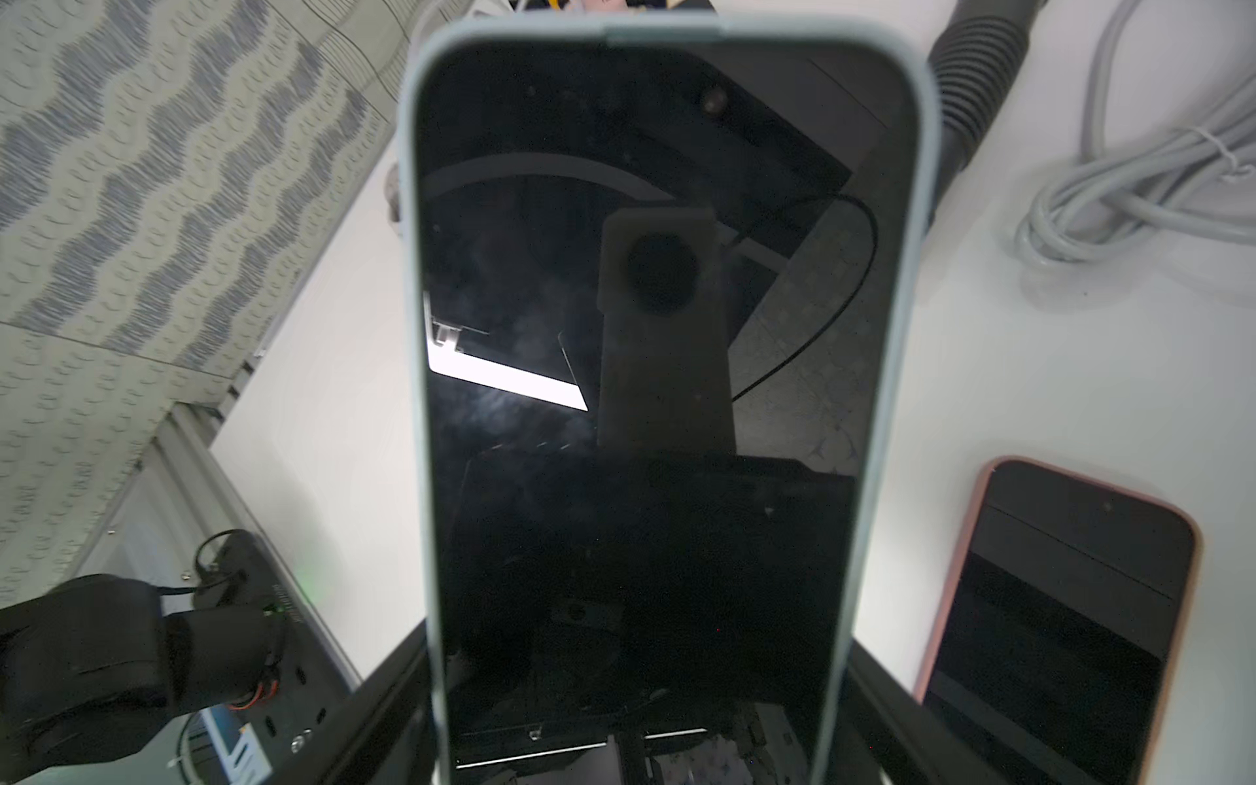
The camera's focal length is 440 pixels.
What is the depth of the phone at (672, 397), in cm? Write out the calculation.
Real size ≈ 7.2 cm
Edges: (419, 396), (888, 399)
Size in the image = √((888 - 419)² + (399 - 396)²) = 469 px
Depth = focal length · real size / size in the image = 440 · 7.2 / 469 = 6.8 cm
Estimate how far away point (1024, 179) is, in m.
0.25
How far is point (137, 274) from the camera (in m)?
0.43
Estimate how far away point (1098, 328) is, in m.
0.22
